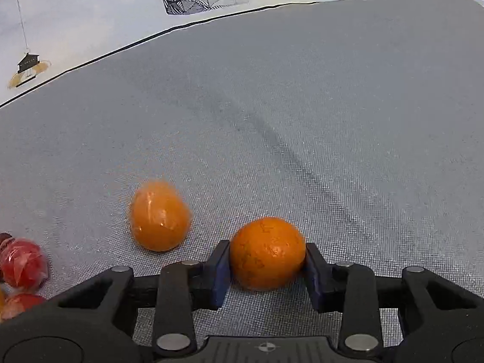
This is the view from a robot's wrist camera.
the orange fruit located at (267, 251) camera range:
11.8 cm
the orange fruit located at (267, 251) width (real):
3.0 cm
